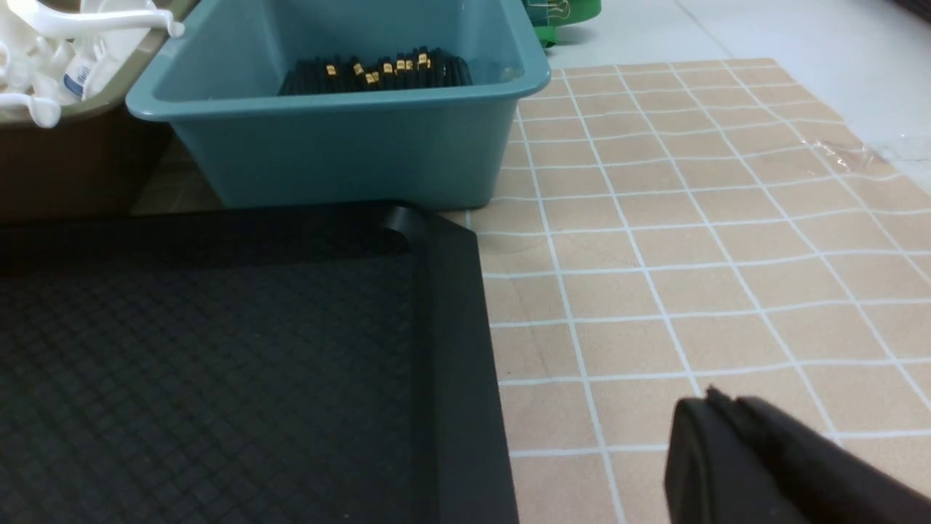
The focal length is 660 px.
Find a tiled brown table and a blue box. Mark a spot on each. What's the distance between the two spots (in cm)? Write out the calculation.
Tiled brown table: pixel (690, 255), depth ≈ 38.0 cm
Blue box: pixel (335, 152), depth ≈ 37.2 cm
Gap across the image ≈ 21.0 cm
Depth gap = 38.0 − 37.2 = 0.8 cm
Distance = √(gap across the image² + depth gap²) = √(21.0² + 0.8²) = 21.0 cm
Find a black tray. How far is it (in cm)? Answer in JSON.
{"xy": [217, 364], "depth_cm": 31.1}
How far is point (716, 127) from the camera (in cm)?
50.6
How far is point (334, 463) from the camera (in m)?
0.265
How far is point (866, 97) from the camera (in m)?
0.547
